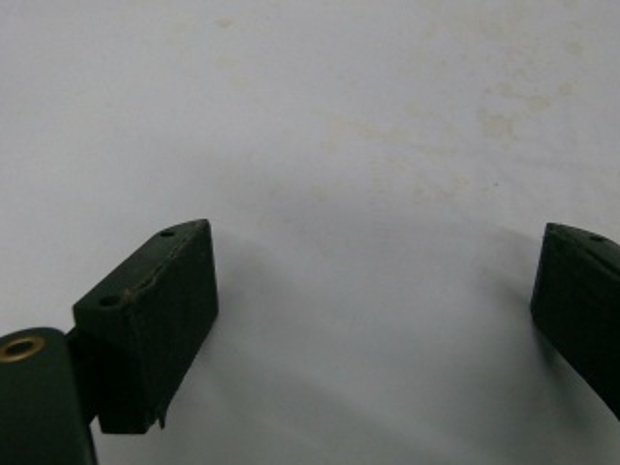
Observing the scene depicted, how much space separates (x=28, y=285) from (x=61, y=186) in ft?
0.096

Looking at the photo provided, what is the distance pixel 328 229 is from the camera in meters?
0.114

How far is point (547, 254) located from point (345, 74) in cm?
8.9

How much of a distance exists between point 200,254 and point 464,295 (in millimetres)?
65

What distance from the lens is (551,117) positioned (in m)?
0.129

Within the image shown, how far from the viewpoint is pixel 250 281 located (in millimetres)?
108

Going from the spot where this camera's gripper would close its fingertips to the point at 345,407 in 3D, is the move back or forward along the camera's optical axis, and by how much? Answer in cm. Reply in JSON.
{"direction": "back", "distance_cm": 1.8}

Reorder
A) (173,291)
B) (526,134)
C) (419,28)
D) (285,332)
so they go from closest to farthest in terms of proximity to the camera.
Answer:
1. (173,291)
2. (285,332)
3. (526,134)
4. (419,28)

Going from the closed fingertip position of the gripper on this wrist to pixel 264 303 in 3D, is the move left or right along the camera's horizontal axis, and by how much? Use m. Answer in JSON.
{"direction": "left", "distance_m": 0.028}

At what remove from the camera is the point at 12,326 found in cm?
10.5

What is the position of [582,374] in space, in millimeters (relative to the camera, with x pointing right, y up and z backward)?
(49, -25, -72)

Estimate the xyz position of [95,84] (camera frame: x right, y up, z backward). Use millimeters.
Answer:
(-69, 48, -141)

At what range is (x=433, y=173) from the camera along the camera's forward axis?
0.121m

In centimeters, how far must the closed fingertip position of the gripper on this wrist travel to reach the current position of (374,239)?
0.5

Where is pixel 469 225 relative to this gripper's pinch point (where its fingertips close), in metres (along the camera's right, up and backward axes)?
(0.027, 0.008, -0.001)

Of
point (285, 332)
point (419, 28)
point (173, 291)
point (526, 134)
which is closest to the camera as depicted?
point (173, 291)

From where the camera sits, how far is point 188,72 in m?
0.142

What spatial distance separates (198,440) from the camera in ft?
0.302

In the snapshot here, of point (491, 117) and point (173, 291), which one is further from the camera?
point (491, 117)

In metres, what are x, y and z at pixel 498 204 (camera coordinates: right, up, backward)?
(0.053, 0.008, -0.115)

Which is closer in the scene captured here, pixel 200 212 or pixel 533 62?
pixel 200 212

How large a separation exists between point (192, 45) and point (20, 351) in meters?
0.119

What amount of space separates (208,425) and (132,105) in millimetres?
99

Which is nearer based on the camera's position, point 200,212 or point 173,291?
point 173,291

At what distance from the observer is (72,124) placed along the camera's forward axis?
0.134 metres

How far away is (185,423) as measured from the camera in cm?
9.4
